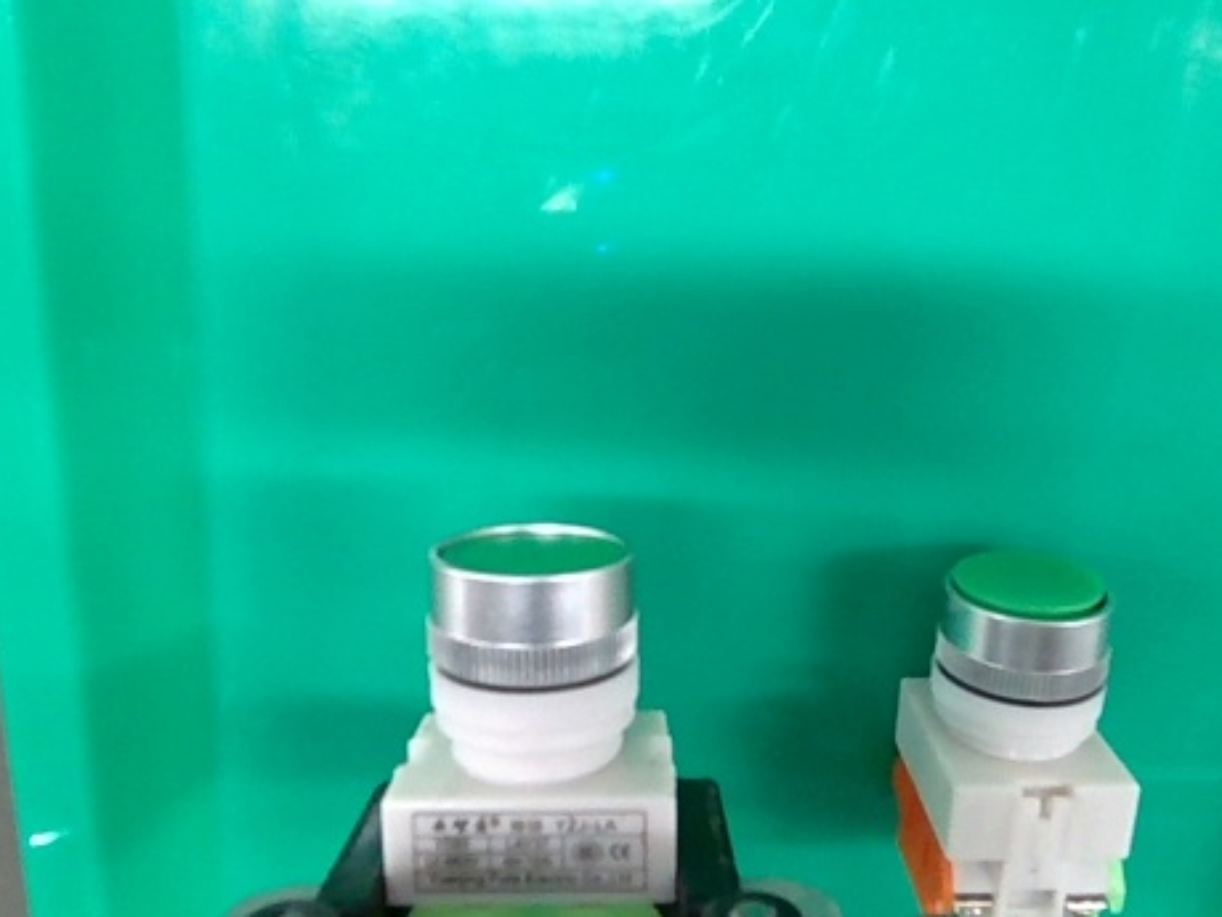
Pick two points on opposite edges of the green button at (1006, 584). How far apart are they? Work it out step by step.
True size ≈ 2.4 cm
Edges: (955, 584), (1103, 584)
Apparent size = 1103 - 955 = 148 px
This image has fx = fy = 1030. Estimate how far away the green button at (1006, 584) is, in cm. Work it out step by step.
Distance = focal length × true size / apparent size = 1030 × 2.4 / 148 = 16.7 cm
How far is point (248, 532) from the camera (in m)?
0.19
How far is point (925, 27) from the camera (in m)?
0.16
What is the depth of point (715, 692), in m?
0.20
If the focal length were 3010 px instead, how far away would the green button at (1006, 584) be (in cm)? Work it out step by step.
Distance = focal length × true size / apparent size = 3010 × 2.4 / 148 = 48.8 cm
